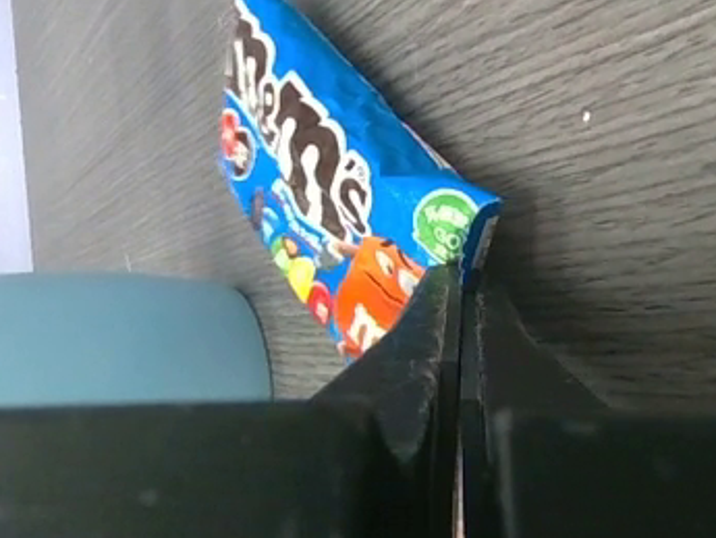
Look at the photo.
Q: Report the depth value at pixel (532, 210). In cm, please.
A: The depth is 14.3 centimetres.
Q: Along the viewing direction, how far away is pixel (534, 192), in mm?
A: About 142 millimetres from the camera.
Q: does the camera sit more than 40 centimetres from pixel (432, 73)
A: No
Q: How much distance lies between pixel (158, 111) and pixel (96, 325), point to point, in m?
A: Best guess: 0.132 metres.
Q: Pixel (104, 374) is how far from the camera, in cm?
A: Close to 23.4 centimetres.
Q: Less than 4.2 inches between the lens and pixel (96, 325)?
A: No
